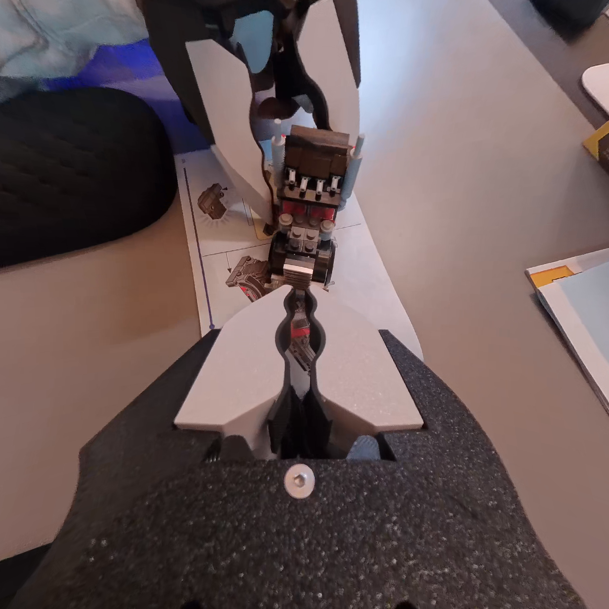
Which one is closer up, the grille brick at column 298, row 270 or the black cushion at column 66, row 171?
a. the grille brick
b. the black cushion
a.
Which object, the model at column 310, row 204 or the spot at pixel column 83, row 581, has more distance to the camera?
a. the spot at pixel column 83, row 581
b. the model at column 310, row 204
b.
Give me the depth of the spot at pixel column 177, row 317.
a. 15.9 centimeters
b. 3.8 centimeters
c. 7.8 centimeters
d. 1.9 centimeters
a.
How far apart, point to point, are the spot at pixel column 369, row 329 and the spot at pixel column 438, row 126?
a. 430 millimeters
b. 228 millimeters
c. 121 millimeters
b.
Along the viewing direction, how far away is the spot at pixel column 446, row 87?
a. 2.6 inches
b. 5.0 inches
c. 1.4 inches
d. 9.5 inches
d.
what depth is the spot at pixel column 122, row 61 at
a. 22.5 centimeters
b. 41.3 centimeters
a.
